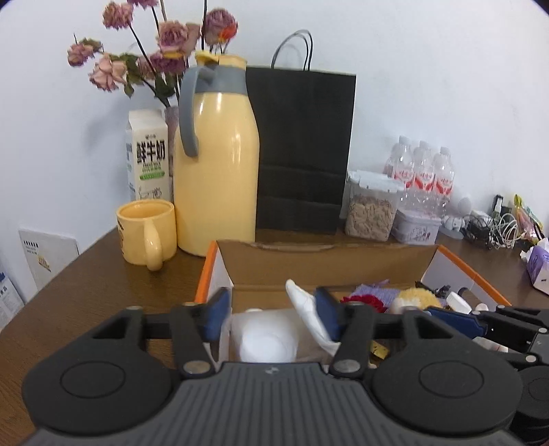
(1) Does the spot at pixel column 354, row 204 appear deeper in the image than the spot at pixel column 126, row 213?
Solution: Yes
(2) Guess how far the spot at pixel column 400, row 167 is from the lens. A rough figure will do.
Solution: 538 mm
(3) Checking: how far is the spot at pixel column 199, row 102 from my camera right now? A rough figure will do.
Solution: 322 mm
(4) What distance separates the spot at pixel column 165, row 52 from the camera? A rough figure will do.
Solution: 316 mm
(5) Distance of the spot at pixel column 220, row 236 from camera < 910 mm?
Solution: Yes
